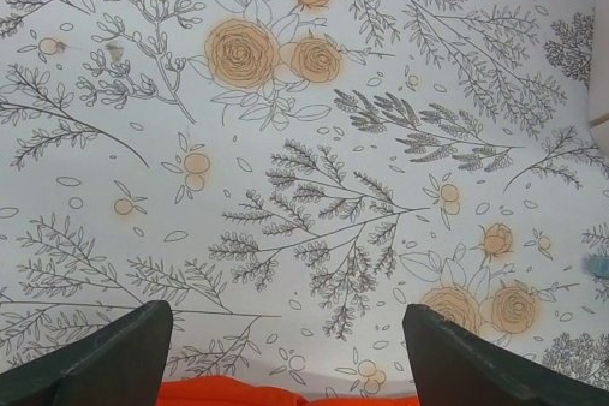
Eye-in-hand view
[request] For the longest reach from an image edge to the highlighter at [608, 268], should the arm enter from the right or left edge?
(a) right
(b) left
[reply] (b)
[request] To tow the highlighter at [608, 268] closer to the centre of the photo, which side of it should the rope be tied to, right or left?
(a) right
(b) left
[reply] (b)
